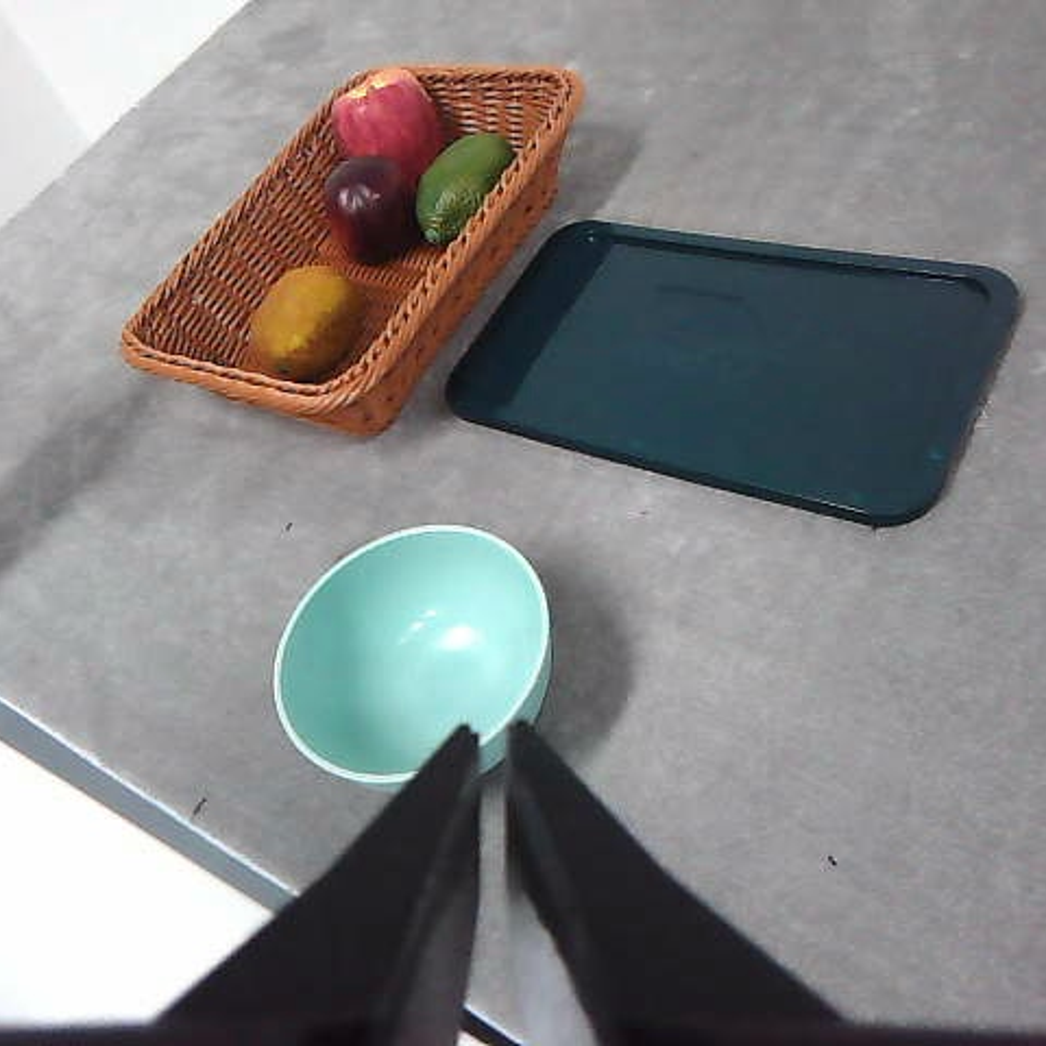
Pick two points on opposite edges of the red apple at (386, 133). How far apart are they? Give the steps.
Real size: about 6.0 cm
Edges: (354, 155), (431, 103)
Size in the image = sqrt((431 - 354)^2 + (155 - 103)^2) = 93 px
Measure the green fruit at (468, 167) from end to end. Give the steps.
Real size: about 7.2 cm
Edges: (422, 227), (494, 134)
Size in the image = sqrt((494 - 422)^2 + (227 - 134)^2) = 118 px
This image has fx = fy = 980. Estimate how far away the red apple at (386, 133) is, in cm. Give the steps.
Distance from the camera = focal length * real size / size in the image = 980 * 6.0 / 93 = 63.2 cm
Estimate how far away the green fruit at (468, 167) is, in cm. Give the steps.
Distance from the camera = focal length * real size / size in the image = 980 * 7.2 / 118 = 59.8 cm
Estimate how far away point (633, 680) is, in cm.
42.5
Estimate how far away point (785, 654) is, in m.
0.412
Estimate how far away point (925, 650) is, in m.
0.395
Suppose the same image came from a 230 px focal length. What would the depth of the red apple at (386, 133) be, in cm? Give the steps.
Distance from the camera = focal length * real size / size in the image = 230 * 6.0 / 93 = 14.8 cm
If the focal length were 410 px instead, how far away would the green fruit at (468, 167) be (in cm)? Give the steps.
Distance from the camera = focal length * real size / size in the image = 410 * 7.2 / 118 = 25.0 cm
